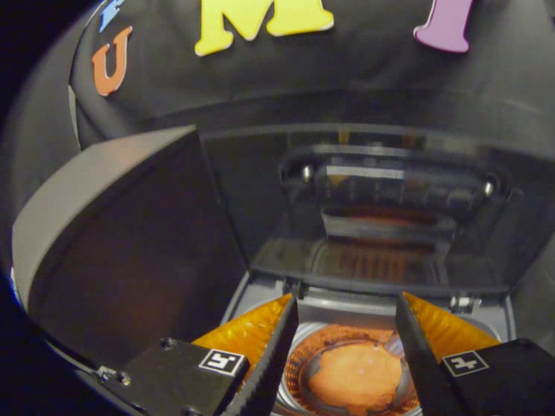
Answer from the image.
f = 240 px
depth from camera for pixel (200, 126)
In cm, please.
67.0 centimetres
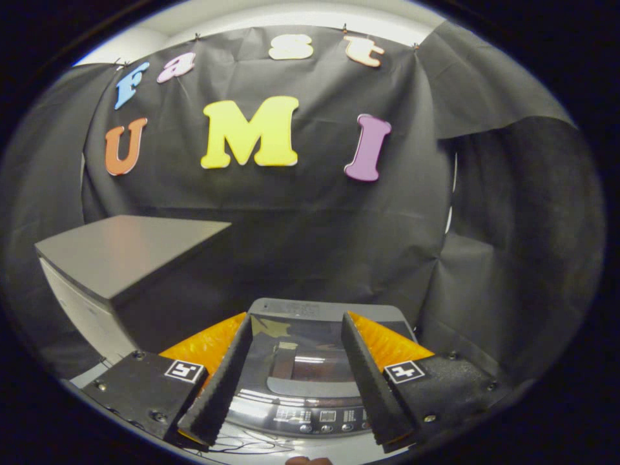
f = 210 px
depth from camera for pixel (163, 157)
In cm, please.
59.6 centimetres
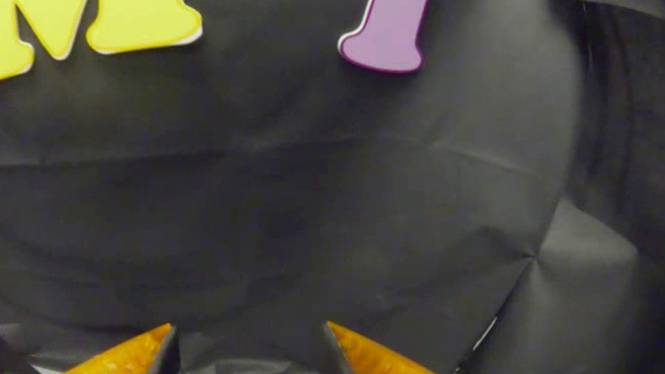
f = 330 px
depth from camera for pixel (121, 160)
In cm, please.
40.9 centimetres
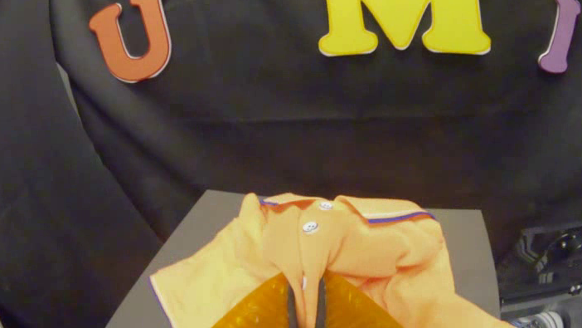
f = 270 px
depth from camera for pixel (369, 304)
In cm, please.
10.1 centimetres
